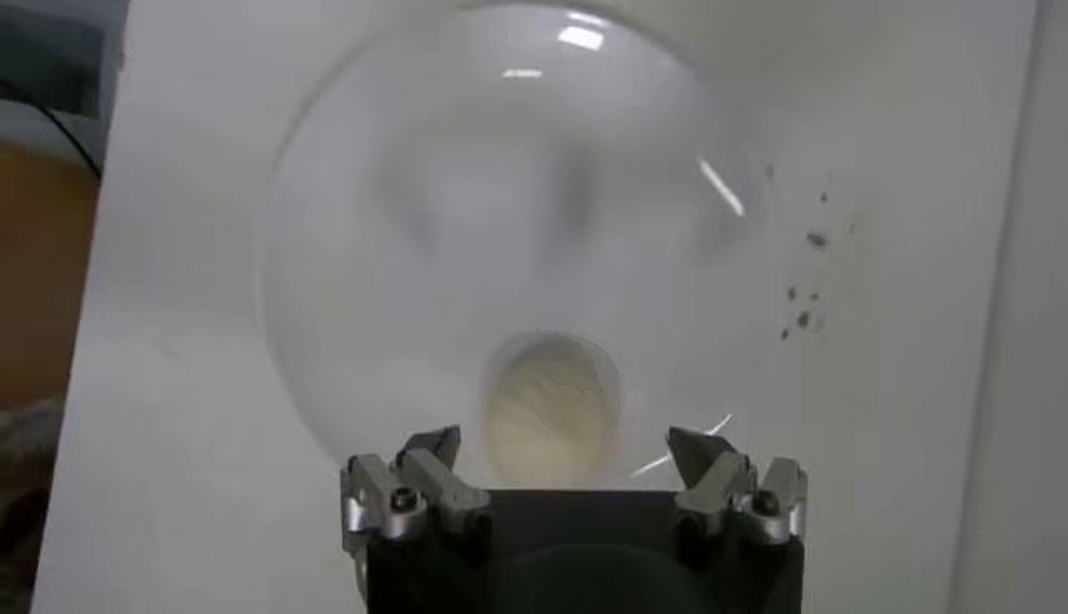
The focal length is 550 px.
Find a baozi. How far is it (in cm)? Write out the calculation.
Pixel: (551, 406)
Edges: (484, 409), (618, 409)
Span in pixels = 618 - 484 = 134 px
Physical span ≈ 8.5 cm
Depth = focal length · physical span / span in pixels = 550 · 8.5 / 134 = 34.9 cm
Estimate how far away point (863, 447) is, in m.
0.391
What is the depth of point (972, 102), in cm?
39.4
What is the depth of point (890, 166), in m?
0.387
